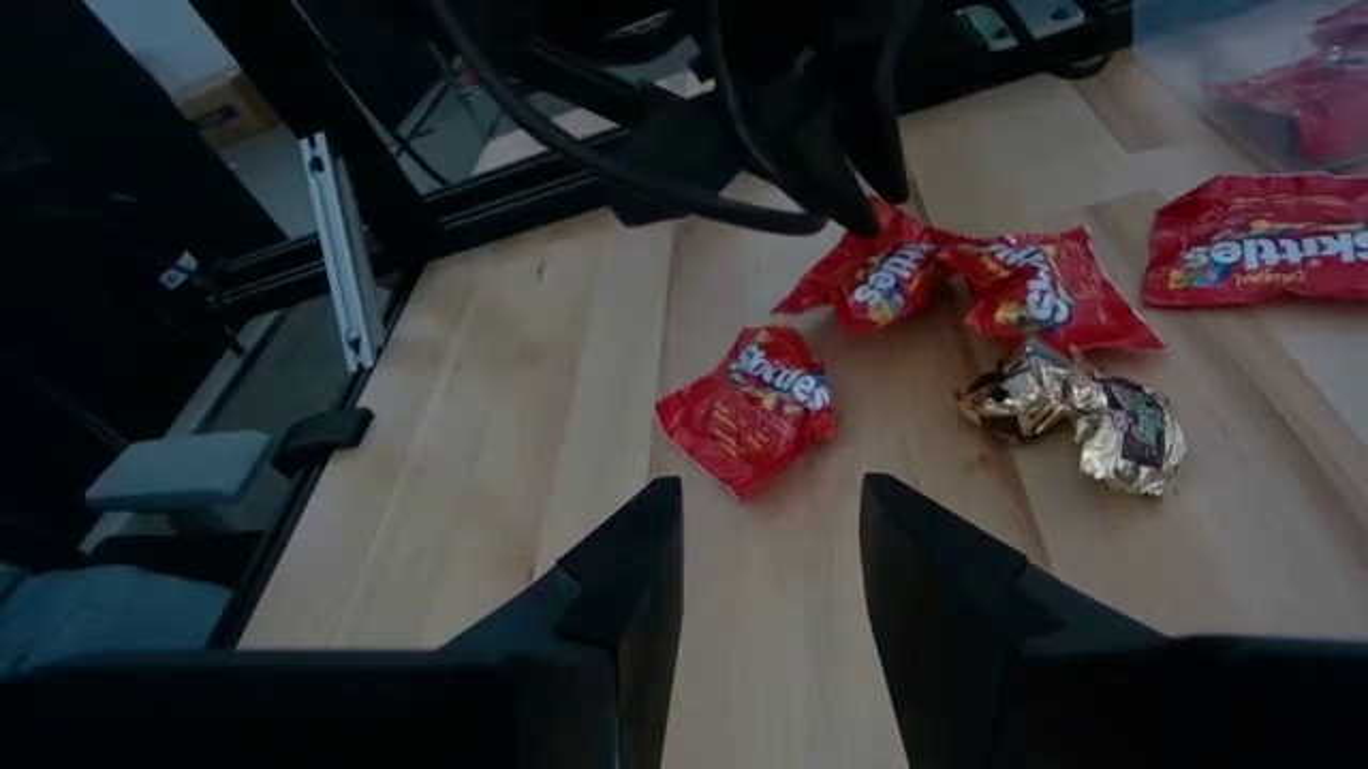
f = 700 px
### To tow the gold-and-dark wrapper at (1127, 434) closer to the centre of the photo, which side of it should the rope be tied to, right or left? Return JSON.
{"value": "left"}

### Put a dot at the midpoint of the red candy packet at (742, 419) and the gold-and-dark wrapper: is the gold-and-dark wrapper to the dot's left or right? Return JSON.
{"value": "right"}

